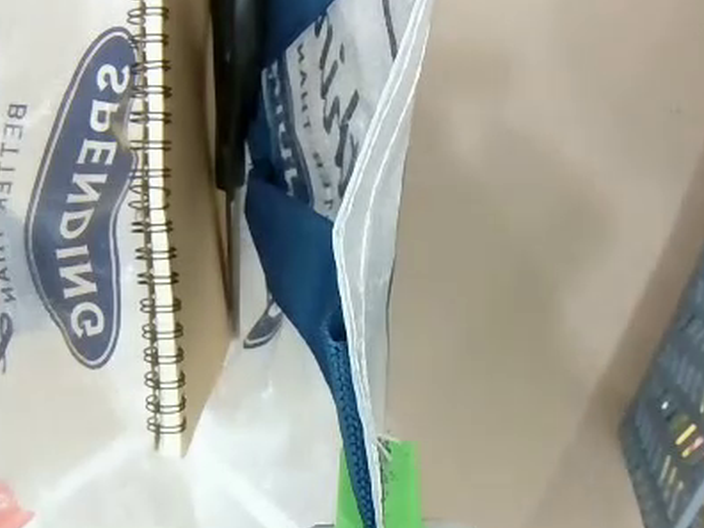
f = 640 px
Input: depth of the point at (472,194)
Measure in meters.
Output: Roughly 0.320m.
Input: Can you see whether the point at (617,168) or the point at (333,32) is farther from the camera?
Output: The point at (617,168).
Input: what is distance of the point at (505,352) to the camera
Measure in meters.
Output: Roughly 0.321m.
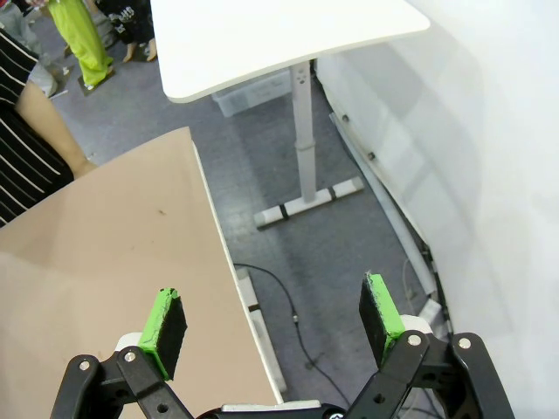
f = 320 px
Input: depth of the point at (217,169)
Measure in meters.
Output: Roughly 1.689m.
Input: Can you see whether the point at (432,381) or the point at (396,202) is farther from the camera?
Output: The point at (396,202).
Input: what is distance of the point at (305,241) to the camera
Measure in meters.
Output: Roughly 1.486m.
